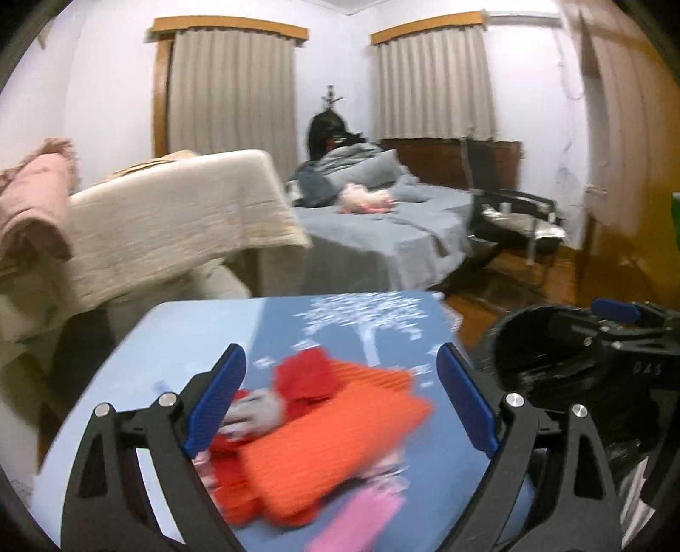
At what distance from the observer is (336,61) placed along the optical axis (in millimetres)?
2609

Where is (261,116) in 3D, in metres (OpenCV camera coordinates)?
(-0.876, -1.764, 2.341)

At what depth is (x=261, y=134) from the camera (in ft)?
7.97

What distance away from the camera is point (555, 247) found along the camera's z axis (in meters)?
1.00

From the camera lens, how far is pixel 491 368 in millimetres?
267

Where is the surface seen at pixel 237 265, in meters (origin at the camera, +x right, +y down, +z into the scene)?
(-0.852, -0.112, 2.023)

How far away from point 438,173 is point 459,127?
1.956 feet

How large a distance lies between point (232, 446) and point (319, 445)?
82 millimetres

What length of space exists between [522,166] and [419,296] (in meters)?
2.48

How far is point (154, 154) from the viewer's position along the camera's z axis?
69.98 inches

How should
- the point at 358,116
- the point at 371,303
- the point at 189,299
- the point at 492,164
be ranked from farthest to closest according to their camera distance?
1. the point at 358,116
2. the point at 189,299
3. the point at 492,164
4. the point at 371,303

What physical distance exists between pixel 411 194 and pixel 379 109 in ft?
6.53

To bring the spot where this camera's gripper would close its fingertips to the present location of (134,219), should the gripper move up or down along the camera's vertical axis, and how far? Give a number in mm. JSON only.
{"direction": "up", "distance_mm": 171}

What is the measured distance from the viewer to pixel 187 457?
48 millimetres

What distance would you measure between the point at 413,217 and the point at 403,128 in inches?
85.33

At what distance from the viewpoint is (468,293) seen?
4.743 feet

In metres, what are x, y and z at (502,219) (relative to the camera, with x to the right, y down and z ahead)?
(0.866, -0.318, 1.191)

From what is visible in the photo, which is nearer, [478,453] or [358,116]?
[478,453]

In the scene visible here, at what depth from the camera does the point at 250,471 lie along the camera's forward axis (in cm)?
14.4

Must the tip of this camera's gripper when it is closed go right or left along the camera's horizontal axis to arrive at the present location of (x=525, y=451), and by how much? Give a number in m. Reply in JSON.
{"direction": "right", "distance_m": 0.048}

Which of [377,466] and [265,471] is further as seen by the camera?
[377,466]

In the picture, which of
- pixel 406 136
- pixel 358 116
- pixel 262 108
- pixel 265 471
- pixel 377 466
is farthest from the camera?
pixel 358 116

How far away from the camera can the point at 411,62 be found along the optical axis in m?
2.22

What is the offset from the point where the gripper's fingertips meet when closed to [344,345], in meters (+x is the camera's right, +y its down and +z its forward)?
(0.003, 0.059, 0.231)

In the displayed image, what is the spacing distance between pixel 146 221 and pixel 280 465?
590mm

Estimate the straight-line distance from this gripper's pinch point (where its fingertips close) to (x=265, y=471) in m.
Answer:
0.12

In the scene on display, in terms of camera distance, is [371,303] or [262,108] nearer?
[371,303]
